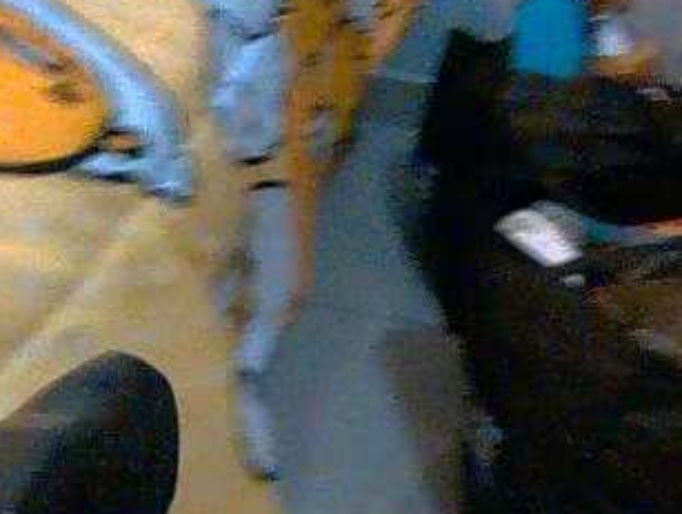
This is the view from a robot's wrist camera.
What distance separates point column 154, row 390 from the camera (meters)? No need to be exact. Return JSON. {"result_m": 0.10}
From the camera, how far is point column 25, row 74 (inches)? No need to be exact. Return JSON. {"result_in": 14}
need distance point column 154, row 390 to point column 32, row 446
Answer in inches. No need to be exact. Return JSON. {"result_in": 1}
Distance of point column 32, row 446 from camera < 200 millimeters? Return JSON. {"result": true}
